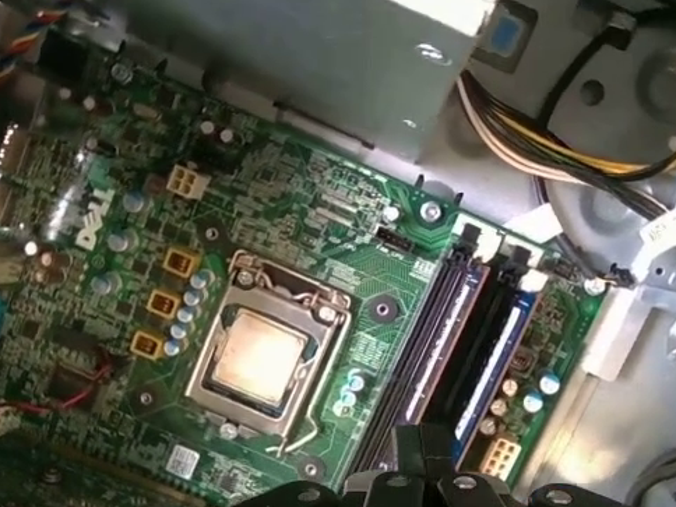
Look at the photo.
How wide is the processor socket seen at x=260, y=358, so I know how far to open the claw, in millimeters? About 50 mm.
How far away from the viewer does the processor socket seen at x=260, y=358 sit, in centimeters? Approximately 22.3 cm.
